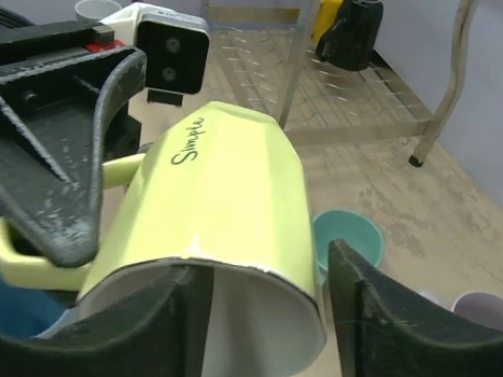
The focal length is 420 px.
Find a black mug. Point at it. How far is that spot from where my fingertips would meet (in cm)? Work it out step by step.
Where the fingertips would meet: pixel (269, 246), depth ≈ 15.0 cm
Black mug: pixel (346, 45), depth ≈ 70.0 cm
Forward = object depth − fingertip depth = 70.0 − 15.0 = 55.0 cm
Right of the fingertips ≈ 12.2 cm
Down from the fingertips ≈ -27.5 cm
Distance = √(forward² + right² + down²) = √(55.0² + 12.2² + (-27.5)²) = 62.7 cm
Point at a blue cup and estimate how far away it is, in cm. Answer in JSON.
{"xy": [21, 313], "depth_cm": 35.9}
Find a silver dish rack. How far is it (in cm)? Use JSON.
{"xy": [324, 105], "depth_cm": 73.7}
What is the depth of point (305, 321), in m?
0.139
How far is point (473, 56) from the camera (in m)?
0.644
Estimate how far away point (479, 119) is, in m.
0.651
